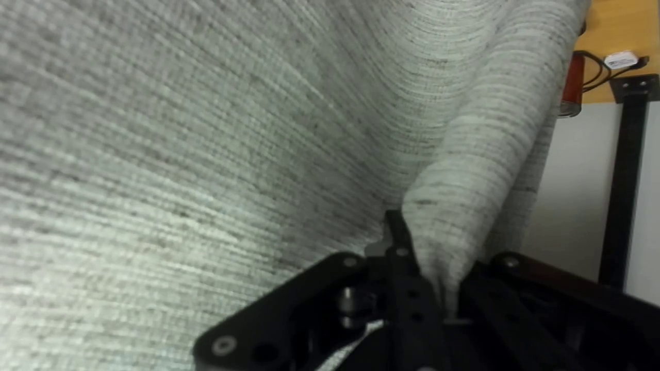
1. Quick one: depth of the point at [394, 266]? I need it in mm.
118 millimetres
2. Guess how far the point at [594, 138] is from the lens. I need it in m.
1.194 metres
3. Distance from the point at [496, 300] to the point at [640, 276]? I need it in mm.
1219 millimetres
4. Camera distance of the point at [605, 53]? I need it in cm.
99.8 centimetres
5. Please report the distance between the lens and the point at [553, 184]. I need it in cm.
123.8 centimetres
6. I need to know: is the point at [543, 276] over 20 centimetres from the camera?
no
